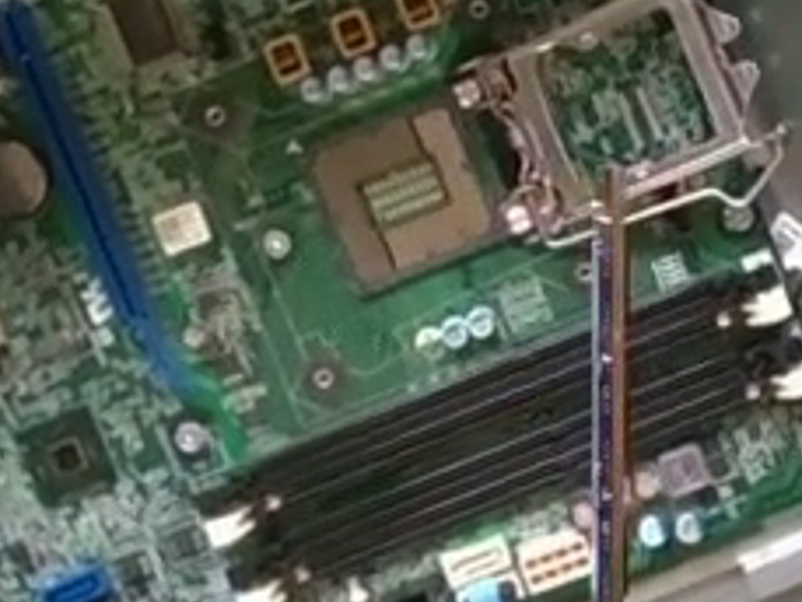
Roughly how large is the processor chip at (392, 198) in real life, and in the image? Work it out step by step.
True size ≈ 4.1 cm
Opposite edges: (329, 223), (473, 168)
Size in pixels = √((473 − 329)² + (223 − 168)²) = 154 px
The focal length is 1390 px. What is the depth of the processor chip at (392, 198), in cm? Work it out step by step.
Depth = focal length × true size ÷ size in pixels = 1390 × 4.1 ÷ 154 = 37.0 cm
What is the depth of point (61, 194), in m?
0.366
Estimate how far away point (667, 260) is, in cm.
36.8
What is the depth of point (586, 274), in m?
0.369
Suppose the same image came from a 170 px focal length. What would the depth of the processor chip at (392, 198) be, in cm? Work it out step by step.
Depth = focal length × true size ÷ size in pixels = 170 × 4.1 ÷ 154 = 4.5 cm
